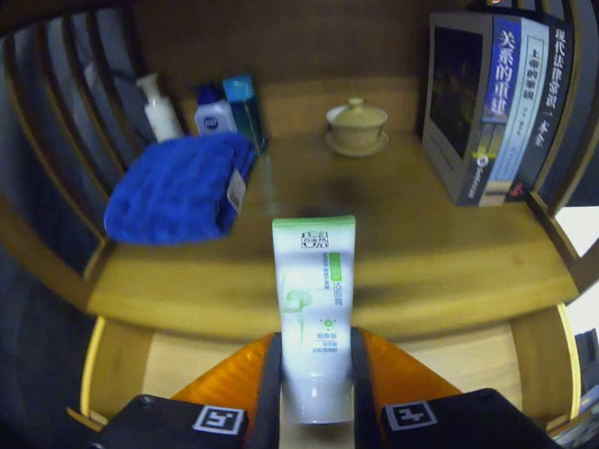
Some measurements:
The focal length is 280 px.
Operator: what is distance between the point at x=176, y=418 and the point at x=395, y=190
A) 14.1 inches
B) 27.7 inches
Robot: A) 14.1 inches
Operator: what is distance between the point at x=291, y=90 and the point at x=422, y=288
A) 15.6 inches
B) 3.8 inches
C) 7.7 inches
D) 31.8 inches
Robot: A) 15.6 inches
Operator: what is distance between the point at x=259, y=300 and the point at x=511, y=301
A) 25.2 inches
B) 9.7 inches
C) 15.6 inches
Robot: B) 9.7 inches
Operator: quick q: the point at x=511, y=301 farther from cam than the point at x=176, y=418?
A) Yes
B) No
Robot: A) Yes
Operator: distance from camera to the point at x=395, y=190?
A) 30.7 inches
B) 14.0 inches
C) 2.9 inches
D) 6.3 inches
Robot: B) 14.0 inches
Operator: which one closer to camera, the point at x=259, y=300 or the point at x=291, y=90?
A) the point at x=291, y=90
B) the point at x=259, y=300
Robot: B) the point at x=259, y=300
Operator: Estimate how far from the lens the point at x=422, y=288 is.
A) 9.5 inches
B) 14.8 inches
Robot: A) 9.5 inches
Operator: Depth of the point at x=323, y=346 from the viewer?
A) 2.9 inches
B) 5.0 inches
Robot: B) 5.0 inches
